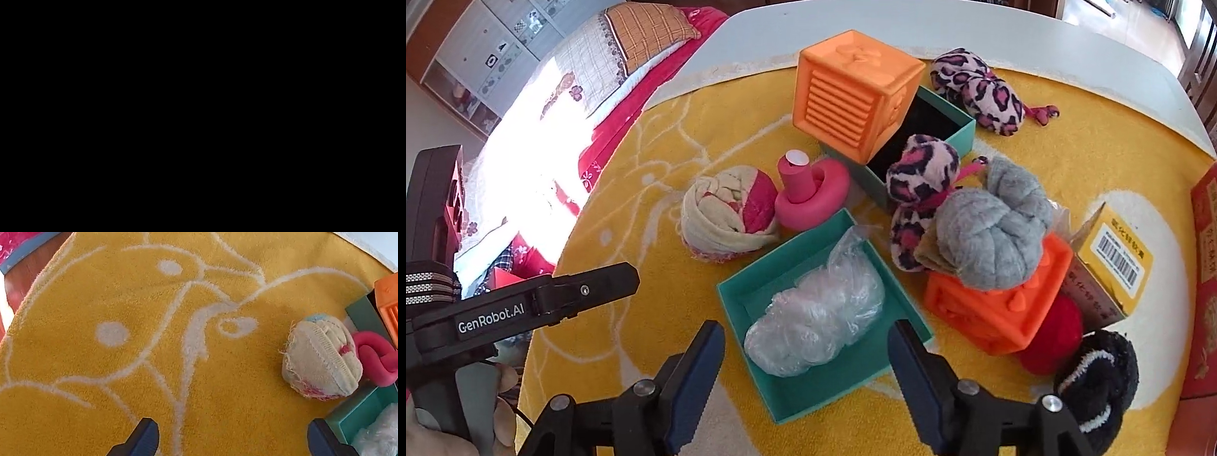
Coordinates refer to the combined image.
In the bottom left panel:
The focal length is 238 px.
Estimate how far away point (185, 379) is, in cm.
16.0
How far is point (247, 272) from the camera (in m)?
0.198
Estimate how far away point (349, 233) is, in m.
0.269
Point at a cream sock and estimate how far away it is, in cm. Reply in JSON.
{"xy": [322, 360], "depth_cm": 14.6}
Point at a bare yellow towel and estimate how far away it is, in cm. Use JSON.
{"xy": [152, 356], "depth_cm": 15.7}
